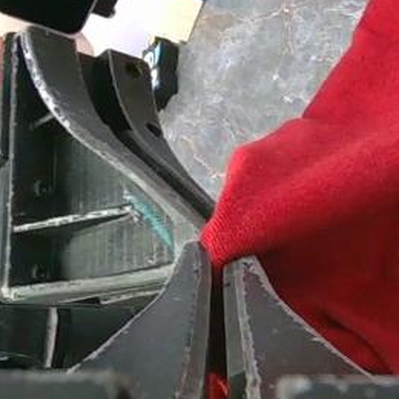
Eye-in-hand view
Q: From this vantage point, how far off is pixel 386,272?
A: Approx. 16.9 centimetres.
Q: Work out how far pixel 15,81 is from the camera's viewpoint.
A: Approx. 23.7 centimetres.
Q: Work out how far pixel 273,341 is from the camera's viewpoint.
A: Approx. 9.0 centimetres.
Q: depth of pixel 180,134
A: Approx. 54.5 centimetres.
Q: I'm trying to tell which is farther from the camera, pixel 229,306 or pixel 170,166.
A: Pixel 170,166.
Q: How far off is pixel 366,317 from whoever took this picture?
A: Approx. 16.3 centimetres.
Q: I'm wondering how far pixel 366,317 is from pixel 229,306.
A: Approx. 6.9 centimetres.
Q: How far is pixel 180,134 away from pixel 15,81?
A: Approx. 31.2 centimetres.
